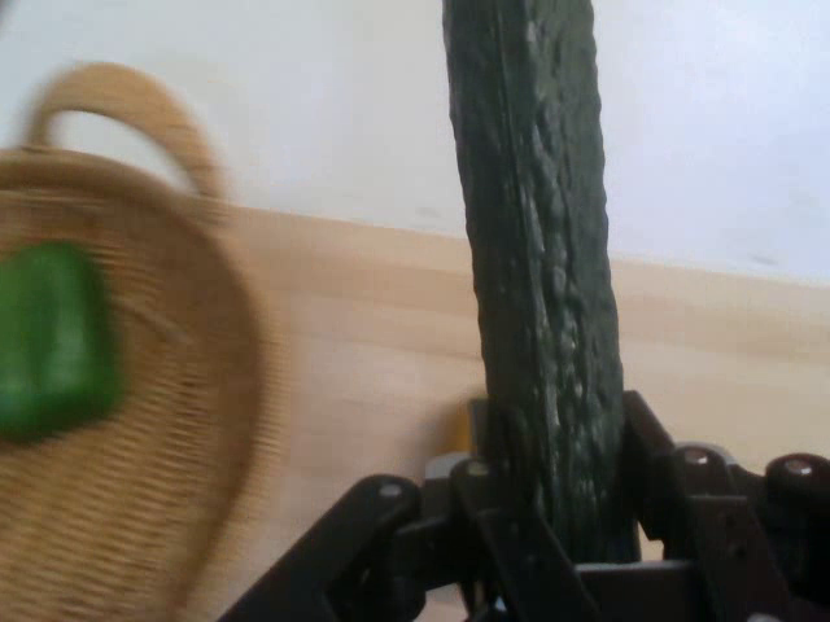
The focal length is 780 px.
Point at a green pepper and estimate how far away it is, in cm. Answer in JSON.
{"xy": [51, 340], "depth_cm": 34.3}
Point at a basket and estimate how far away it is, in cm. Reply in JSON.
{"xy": [118, 429], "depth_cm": 36.3}
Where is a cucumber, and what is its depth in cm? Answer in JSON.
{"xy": [538, 272], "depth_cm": 15.0}
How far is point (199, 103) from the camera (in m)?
0.461
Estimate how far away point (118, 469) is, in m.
0.357
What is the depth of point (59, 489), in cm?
35.2
